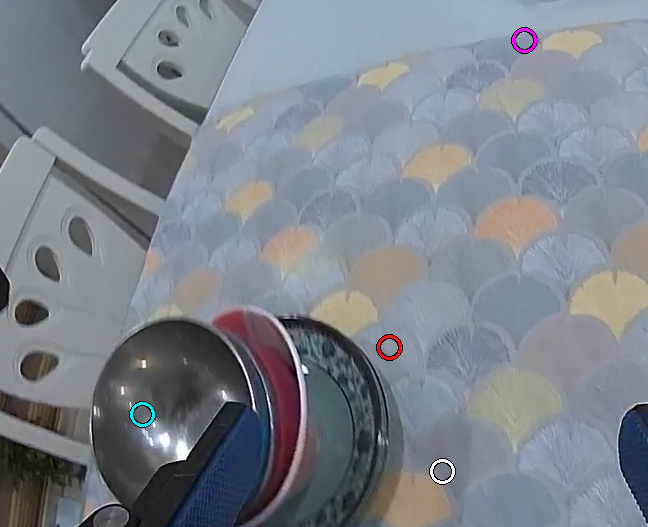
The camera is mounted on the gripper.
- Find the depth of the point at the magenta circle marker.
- Roughly 0.445 m.
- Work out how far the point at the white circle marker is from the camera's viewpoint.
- Roughly 0.296 m.
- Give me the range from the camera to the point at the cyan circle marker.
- Roughly 0.290 m.
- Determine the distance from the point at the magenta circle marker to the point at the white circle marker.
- Roughly 0.399 m.
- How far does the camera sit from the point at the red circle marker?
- Roughly 0.357 m.
